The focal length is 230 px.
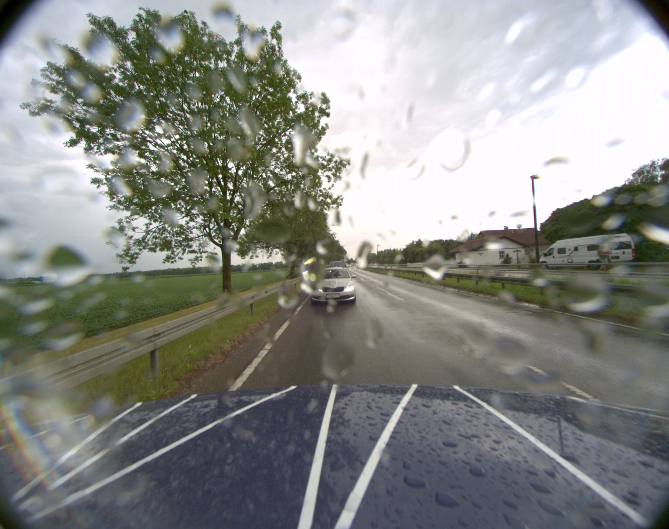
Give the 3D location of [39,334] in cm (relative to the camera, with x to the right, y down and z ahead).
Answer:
(-1411, 318, 1118)

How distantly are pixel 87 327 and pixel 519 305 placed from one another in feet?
66.6

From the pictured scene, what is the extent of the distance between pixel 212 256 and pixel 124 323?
624 cm

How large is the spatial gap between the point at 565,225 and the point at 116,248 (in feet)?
113

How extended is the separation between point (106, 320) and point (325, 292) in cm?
1425

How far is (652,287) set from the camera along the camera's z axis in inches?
296

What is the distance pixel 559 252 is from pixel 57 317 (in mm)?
38459

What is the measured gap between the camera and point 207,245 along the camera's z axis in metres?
15.6

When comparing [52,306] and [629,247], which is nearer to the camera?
[629,247]

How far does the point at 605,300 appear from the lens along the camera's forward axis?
656cm

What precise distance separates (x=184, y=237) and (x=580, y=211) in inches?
1281

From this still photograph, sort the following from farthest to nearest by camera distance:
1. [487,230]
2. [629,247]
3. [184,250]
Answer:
[487,230], [629,247], [184,250]

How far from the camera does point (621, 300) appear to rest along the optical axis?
5.88m

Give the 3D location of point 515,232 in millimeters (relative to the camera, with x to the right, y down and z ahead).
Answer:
(36484, -6947, 47699)

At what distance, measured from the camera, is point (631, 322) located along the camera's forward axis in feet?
18.0

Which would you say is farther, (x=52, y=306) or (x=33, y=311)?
(x=52, y=306)

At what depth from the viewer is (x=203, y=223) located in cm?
1455

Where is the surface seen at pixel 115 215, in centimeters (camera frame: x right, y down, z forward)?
(-707, -166, 754)

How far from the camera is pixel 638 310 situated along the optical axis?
20.0ft

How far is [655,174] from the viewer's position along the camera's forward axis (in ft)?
123

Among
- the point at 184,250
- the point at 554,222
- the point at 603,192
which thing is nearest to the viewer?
the point at 184,250

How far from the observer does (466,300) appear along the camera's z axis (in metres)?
12.9

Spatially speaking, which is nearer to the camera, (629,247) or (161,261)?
(161,261)
